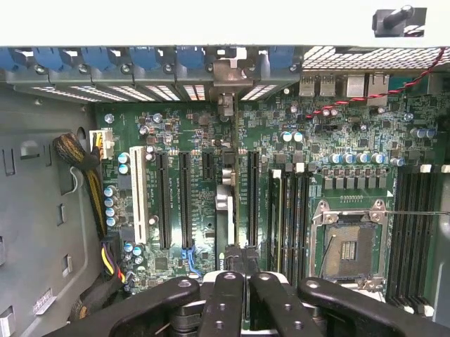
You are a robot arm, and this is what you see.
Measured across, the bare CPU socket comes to 0.048 m.
